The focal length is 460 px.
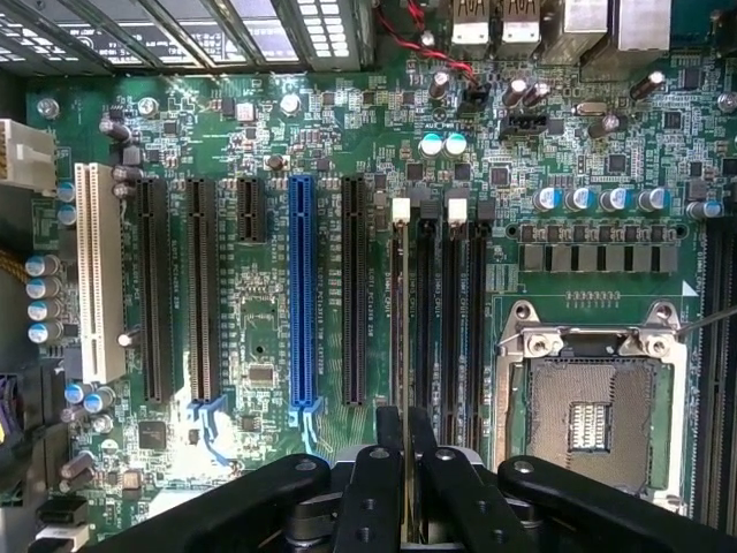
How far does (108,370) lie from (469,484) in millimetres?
150

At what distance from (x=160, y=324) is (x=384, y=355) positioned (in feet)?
0.300

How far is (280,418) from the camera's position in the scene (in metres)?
0.190

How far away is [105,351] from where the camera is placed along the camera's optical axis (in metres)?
0.176

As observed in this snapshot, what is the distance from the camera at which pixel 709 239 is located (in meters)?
0.177

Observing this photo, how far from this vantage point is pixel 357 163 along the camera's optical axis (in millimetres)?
181

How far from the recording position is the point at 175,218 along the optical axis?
18.6 cm

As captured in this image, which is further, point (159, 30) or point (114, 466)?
point (114, 466)

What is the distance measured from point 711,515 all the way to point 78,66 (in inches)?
12.24

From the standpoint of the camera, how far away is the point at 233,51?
0.165 meters

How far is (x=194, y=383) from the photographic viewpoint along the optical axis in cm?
18.2

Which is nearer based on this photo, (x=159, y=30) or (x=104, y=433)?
(x=159, y=30)

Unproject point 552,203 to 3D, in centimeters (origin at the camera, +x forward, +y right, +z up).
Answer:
(17.2, 7.0, 3.0)

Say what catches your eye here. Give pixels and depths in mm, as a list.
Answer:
- motherboard [265, 322]: 187 mm
- ram [399, 333]: 184 mm

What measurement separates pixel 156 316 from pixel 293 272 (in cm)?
5.8

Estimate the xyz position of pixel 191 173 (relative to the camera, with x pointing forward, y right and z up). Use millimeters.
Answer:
(185, -72, 44)

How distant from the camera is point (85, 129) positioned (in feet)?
0.604

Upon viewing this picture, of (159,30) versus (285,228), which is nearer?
(159,30)
